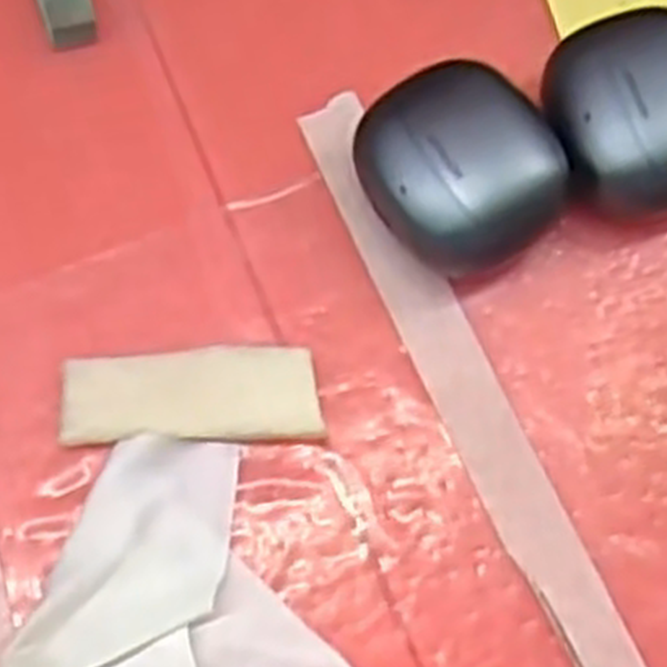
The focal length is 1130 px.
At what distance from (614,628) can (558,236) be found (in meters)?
0.111

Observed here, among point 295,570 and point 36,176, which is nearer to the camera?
point 295,570

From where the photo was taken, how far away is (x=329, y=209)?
0.329m

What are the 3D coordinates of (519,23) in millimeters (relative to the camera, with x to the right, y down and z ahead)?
(56, -93, 348)

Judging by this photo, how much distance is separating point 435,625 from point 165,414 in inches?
3.59

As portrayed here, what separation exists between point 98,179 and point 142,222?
0.019 m

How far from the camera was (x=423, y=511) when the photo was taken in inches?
12.00

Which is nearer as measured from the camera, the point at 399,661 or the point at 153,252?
the point at 399,661

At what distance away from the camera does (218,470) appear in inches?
11.95

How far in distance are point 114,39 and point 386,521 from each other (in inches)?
6.51

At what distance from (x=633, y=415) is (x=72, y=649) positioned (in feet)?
0.540

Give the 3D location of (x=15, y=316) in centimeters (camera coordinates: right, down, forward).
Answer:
(-9.0, -0.5, 31.7)

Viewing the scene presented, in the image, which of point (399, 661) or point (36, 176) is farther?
point (36, 176)

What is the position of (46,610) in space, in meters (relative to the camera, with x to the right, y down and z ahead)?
(-0.074, 0.072, 0.284)

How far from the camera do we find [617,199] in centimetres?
31.6

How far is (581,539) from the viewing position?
0.304 metres

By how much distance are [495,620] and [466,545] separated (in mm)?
21

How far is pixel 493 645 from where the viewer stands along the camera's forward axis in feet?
0.969

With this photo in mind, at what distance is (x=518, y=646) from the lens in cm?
29.5

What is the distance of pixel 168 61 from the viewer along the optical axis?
1.118 ft

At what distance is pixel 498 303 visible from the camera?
0.322 meters
